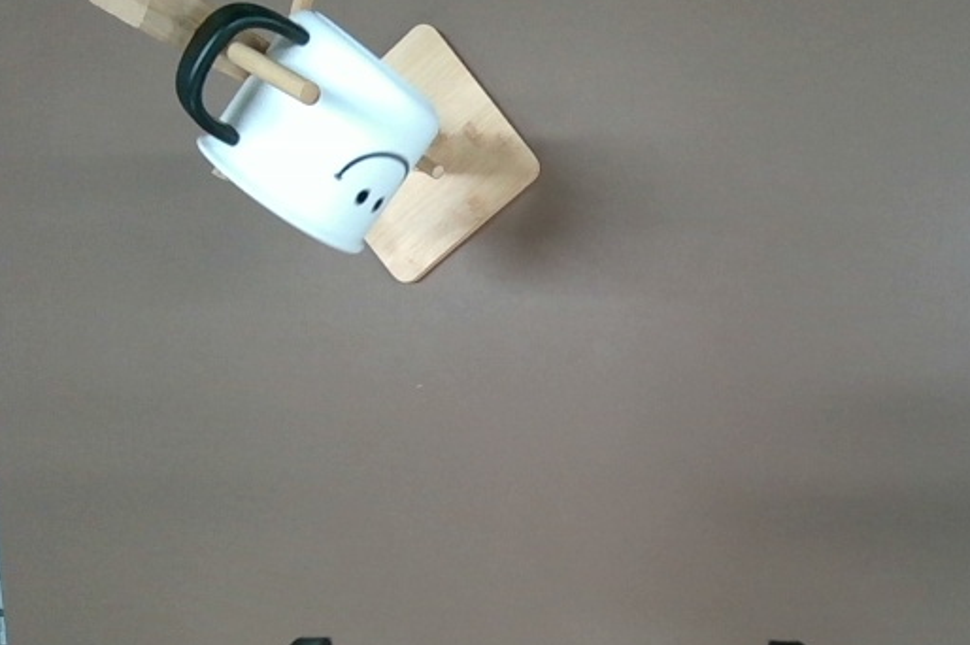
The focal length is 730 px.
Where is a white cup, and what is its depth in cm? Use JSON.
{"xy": [323, 165], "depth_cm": 34.5}
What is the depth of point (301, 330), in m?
0.664
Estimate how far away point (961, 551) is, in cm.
61.5
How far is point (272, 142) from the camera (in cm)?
33.8
